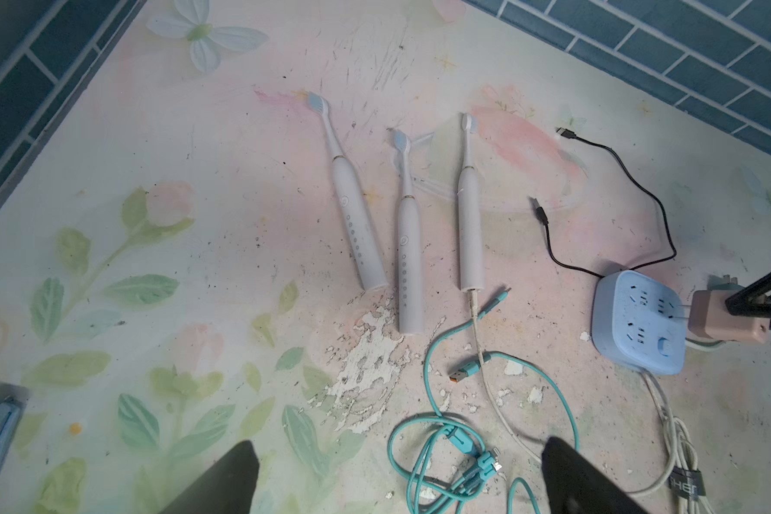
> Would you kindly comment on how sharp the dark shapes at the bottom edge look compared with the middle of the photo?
The dark shapes at the bottom edge look blurry, while the middle of the photo is fairly clear.
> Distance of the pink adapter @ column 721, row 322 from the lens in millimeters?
About 258 mm.
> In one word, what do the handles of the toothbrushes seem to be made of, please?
Plastic
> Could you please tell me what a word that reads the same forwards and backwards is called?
A palindrome
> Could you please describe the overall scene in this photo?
Several electric toothbrushes lie on a worn, pale surface decorated with painted leaves and flowers. Teal, white and black cables are spread nearby, along with a light blue power strip on the right. Blue tiles with pale grout lines appear in the upper corners.
